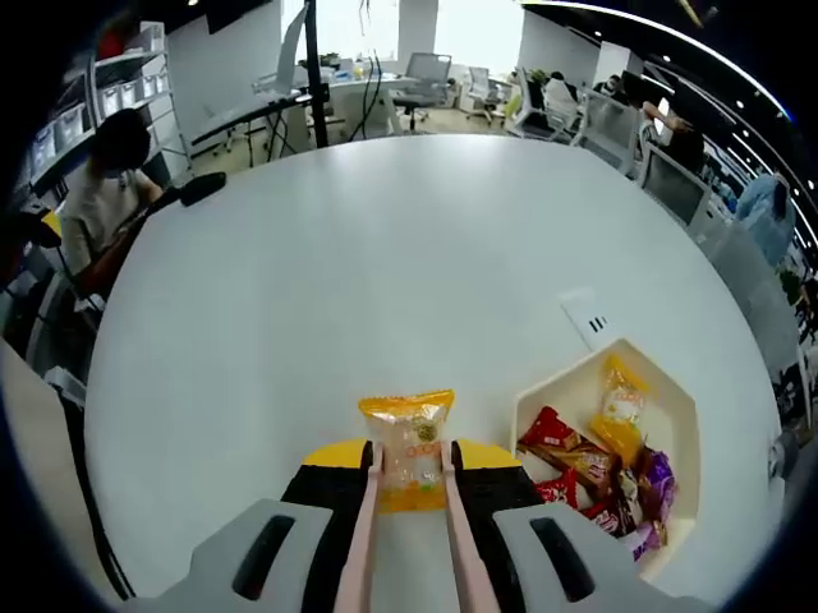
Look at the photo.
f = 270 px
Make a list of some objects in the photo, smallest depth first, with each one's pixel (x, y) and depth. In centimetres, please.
1. red candy wrapper: [564, 488]; 12.1 cm
2. red candy wrapper: [547, 428]; 14.7 cm
3. white desk: [352, 87]; 127.1 cm
4. gray office chair: [532, 119]; 154.6 cm

